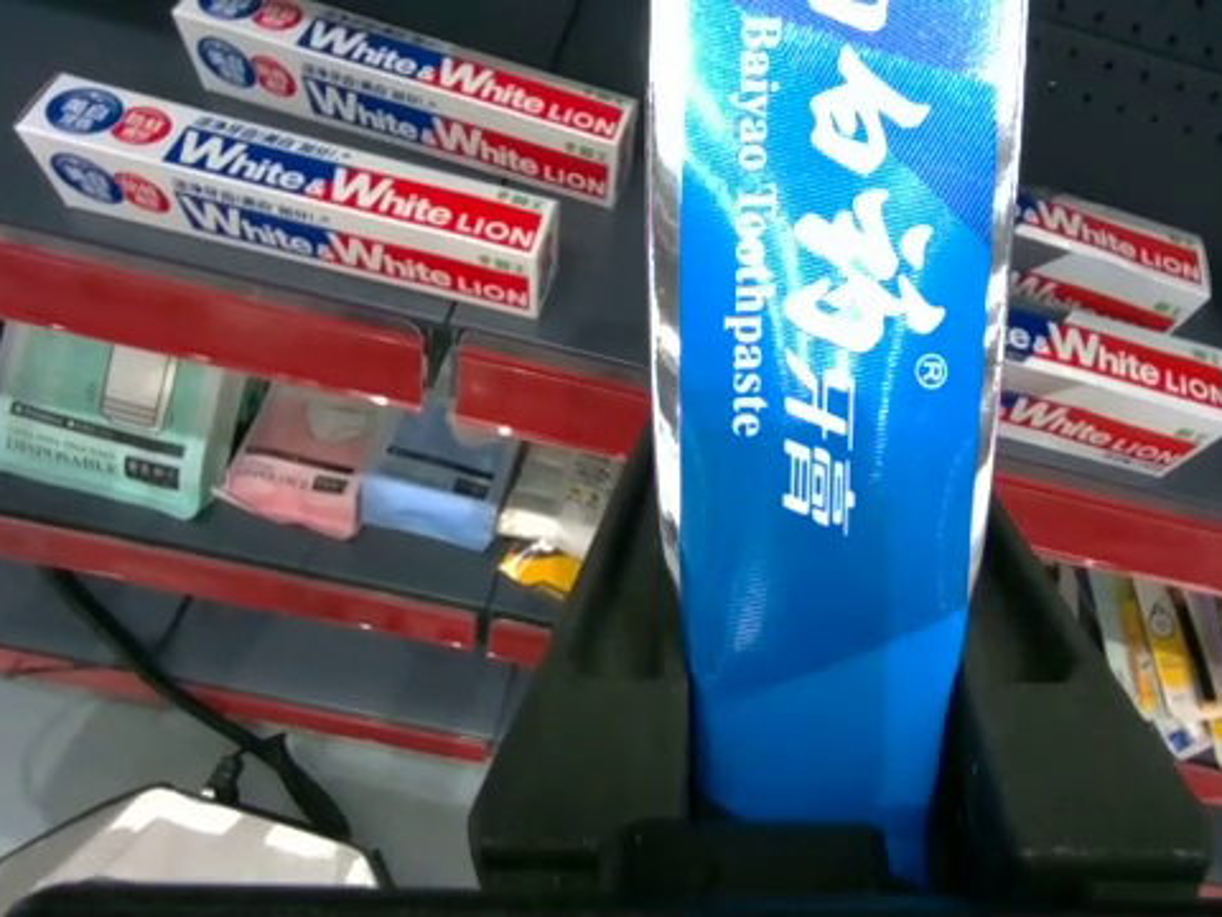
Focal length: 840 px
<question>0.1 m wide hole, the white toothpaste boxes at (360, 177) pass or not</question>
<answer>Yep.</answer>
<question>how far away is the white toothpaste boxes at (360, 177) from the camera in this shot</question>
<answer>Around 36.0 cm.</answer>
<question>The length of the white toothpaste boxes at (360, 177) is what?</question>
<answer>21.9 cm.</answer>
